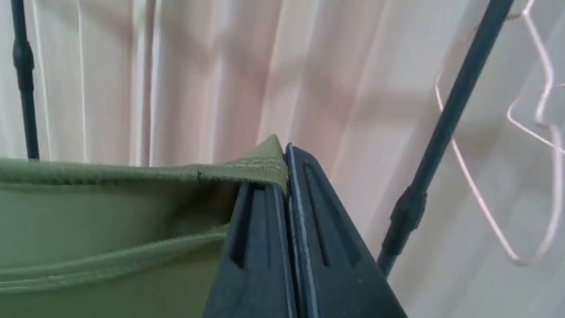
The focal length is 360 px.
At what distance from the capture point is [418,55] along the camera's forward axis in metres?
0.66

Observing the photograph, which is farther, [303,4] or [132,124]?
[132,124]

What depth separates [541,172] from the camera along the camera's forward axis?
0.70m

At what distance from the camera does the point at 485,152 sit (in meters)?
0.71

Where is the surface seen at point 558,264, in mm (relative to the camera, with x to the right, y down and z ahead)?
(575, 221, 779)

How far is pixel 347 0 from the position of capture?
25.25 inches

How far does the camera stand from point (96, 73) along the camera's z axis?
2.607ft

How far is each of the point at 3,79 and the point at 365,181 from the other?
0.94 metres

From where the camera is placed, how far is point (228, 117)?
2.545 feet

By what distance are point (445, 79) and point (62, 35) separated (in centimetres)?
81.5

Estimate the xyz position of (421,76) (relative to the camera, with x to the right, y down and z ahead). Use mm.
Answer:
(248, -148, 670)

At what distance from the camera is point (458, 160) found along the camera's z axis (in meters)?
0.73

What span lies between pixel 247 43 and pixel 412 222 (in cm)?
45.7

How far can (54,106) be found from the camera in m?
0.90

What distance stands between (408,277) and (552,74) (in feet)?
1.70

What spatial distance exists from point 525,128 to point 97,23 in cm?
86.5

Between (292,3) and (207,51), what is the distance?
0.20 m

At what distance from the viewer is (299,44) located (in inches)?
27.47

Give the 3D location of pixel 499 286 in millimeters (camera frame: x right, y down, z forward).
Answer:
(490, 290, 835)
